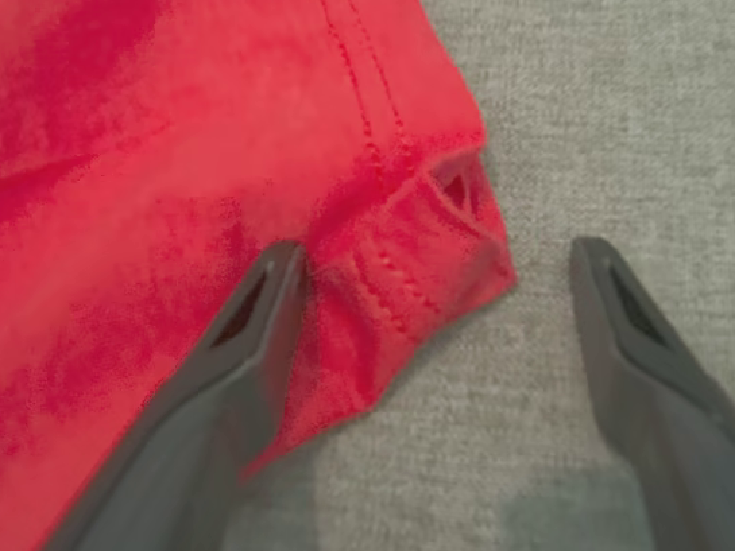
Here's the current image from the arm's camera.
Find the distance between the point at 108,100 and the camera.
I'd estimate 12.9 centimetres.
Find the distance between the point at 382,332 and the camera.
I'd estimate 9.9 centimetres.
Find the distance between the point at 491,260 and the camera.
I'd estimate 10.1 centimetres.
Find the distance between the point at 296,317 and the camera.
I'd estimate 9.9 centimetres.
